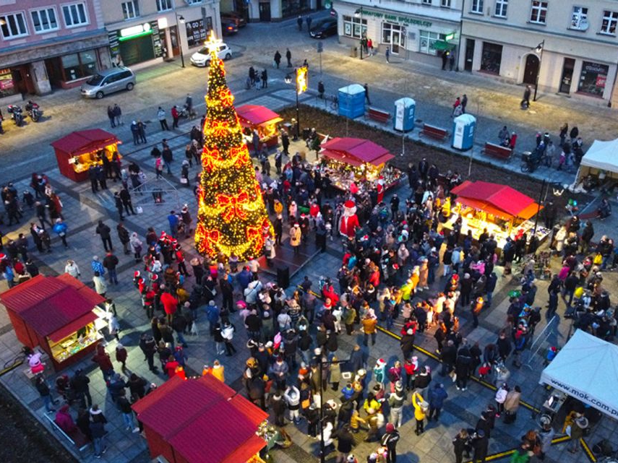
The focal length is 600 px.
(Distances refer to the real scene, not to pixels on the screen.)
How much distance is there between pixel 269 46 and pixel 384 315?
37235mm

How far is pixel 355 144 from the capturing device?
98.9ft

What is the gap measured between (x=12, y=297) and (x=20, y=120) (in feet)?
72.2

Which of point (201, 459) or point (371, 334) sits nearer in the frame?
point (201, 459)

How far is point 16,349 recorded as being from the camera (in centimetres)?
2167

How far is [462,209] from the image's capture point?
26813 mm

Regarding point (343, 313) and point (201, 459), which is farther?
point (343, 313)

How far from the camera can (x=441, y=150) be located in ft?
114

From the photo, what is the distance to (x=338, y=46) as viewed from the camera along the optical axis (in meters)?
52.4

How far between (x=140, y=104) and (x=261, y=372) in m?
28.1

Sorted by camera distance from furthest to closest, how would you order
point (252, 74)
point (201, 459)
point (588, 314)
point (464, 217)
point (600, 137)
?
1. point (252, 74)
2. point (600, 137)
3. point (464, 217)
4. point (588, 314)
5. point (201, 459)

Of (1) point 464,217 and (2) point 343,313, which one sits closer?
(2) point 343,313

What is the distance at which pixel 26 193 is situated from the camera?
29.1 metres

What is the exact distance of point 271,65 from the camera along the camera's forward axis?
4860cm

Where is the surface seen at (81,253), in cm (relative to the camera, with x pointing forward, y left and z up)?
(2675, 987, -94)

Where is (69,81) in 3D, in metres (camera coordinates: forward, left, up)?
(44.06, 17.12, 10.77)

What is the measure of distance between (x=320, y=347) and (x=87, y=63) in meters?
33.5

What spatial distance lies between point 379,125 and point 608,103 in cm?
1566

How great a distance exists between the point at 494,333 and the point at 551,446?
5.07 meters

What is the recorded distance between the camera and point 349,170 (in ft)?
102

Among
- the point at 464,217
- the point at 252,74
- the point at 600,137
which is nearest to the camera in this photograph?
the point at 464,217

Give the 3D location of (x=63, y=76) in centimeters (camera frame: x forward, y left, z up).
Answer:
(4366, 1732, 1097)

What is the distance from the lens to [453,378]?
1938 centimetres
